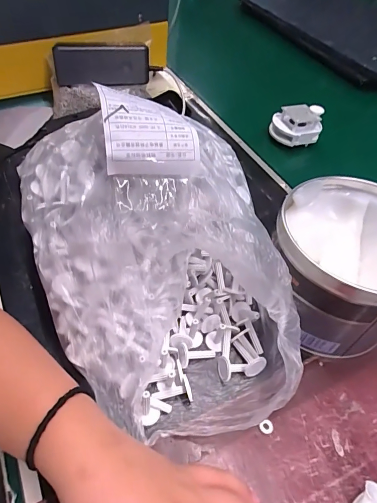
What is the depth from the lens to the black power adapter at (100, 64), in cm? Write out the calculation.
Edges: (53, 64), (149, 65)
Actual size parallel to the image plane ≈ 13.5 cm
Size in pixels = √((149 − 53)² + (65 − 64)²) = 96 px
Focal length ≈ 360 px
Depth = focal length × actual size / size in pixels = 360 × 13.5 / 96 = 50.6 cm
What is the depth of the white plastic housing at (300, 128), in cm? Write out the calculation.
Edges: (268, 127), (322, 127)
Actual size parallel to the image plane ≈ 7.9 cm
Size in pixels = 322 − 268 = 54 px
Depth = focal length × actual size / size in pixels = 360 × 7.9 / 54 = 52.7 cm
